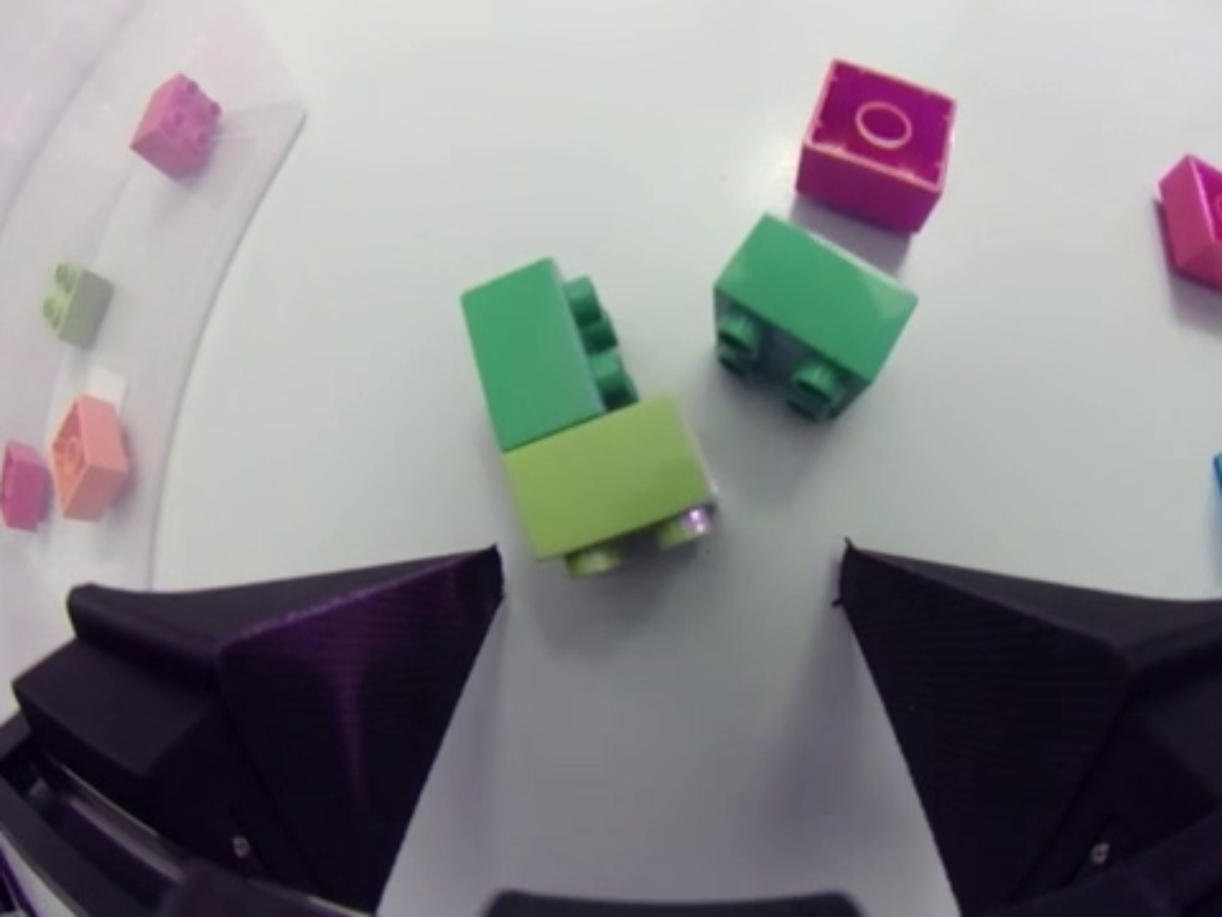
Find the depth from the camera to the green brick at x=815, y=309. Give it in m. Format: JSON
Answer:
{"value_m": 0.093}
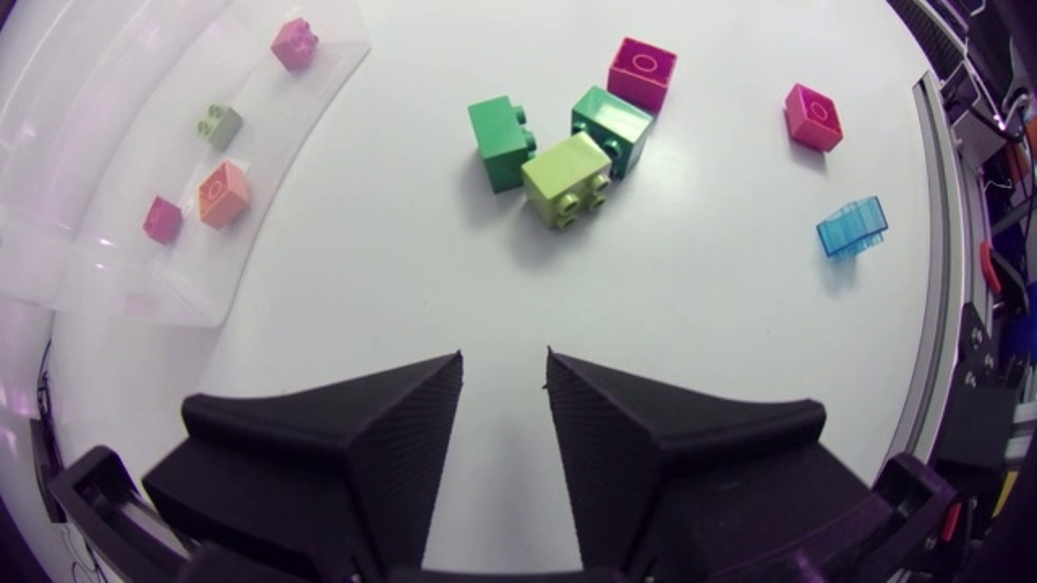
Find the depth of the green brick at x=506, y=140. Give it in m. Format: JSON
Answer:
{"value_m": 0.146}
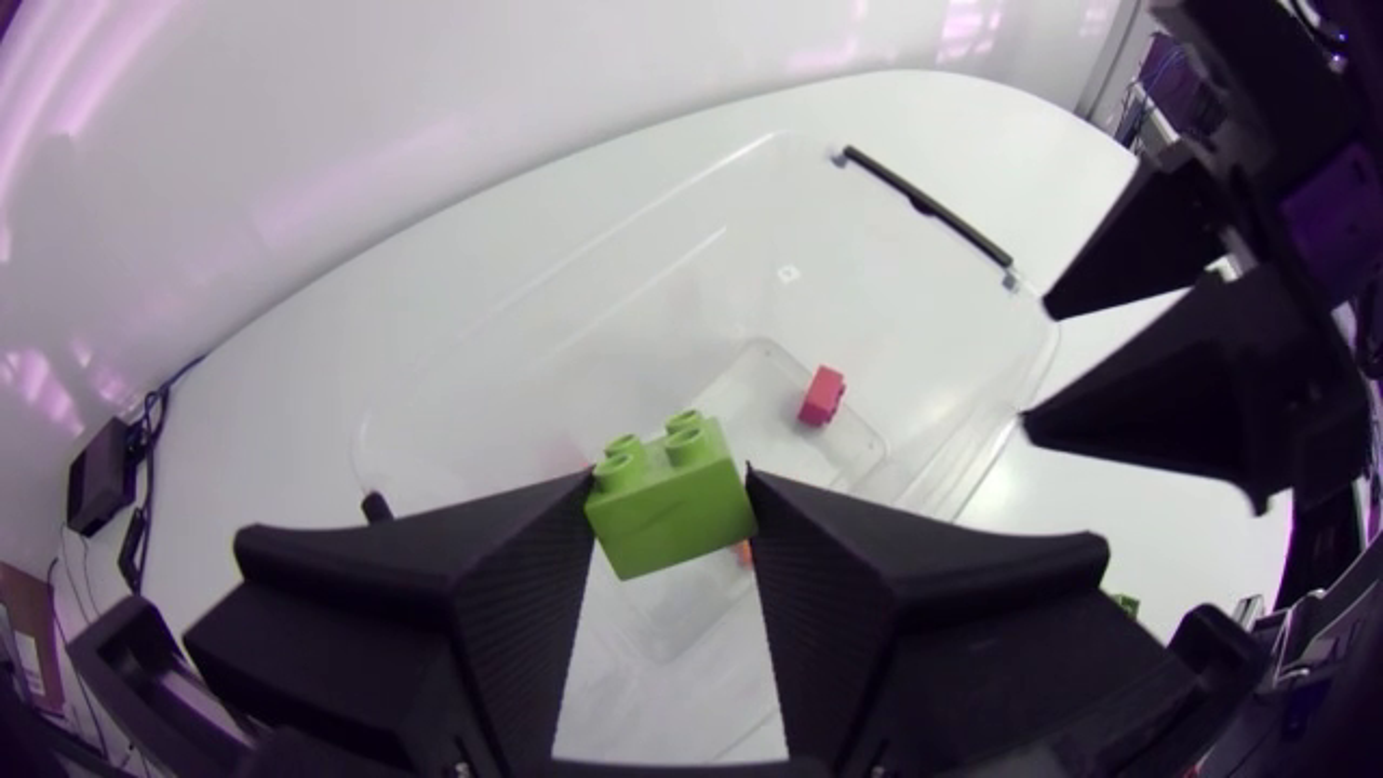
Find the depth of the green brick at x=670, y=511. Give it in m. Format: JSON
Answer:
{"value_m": 0.093}
